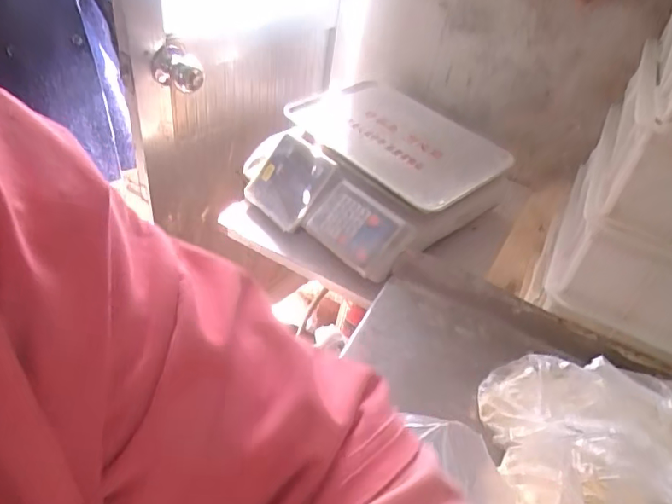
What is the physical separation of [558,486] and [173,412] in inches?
16.45

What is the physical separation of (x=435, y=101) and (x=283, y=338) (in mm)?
901

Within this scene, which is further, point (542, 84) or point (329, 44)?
point (329, 44)

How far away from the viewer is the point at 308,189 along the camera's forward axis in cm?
81.3

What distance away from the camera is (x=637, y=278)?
0.639 meters

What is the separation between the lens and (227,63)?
0.877m

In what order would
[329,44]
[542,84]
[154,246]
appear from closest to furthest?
1. [154,246]
2. [542,84]
3. [329,44]

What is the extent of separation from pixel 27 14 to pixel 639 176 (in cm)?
87.3

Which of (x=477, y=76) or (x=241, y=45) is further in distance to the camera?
(x=477, y=76)

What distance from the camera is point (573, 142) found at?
97.3 cm

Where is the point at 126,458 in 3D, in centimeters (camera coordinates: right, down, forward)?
(-6.7, 6.6, 16.9)

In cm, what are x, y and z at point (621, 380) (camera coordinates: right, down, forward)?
(29.9, 13.5, 58.9)

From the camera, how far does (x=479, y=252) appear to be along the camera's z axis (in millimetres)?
953

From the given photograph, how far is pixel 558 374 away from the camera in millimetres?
624

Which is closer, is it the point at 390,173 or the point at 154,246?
the point at 154,246

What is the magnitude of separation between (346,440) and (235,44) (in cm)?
80.6

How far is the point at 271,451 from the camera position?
7.36 inches

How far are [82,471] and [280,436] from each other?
0.210 feet

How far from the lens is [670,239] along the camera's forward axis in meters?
0.590

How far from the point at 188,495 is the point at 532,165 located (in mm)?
973

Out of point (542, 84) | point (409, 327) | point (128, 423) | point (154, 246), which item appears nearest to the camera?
point (128, 423)

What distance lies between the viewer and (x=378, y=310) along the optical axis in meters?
0.740

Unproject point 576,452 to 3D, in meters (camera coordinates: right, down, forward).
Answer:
(0.192, 0.161, 0.448)
